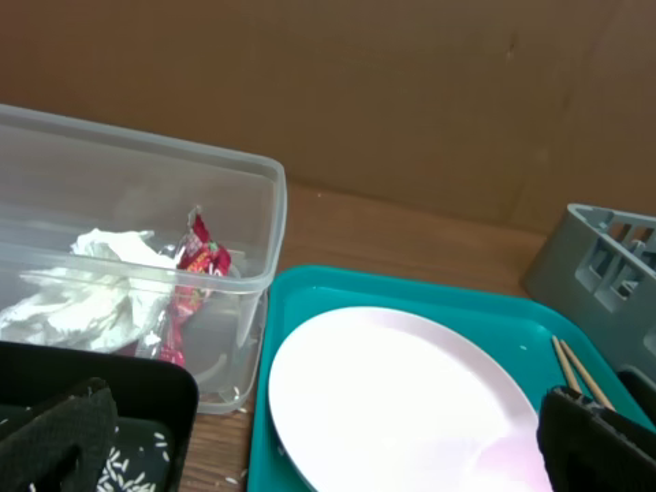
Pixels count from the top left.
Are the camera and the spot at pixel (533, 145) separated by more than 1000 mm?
No
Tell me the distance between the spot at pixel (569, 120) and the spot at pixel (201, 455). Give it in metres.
Approximately 0.577 m
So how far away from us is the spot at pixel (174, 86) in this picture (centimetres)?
Approximately 55.9 cm
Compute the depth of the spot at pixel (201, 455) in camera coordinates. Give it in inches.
Approximately 10.0 in
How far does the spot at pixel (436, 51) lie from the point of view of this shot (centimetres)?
Approximately 53.1 cm
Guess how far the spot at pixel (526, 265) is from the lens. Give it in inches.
Approximately 22.1 in
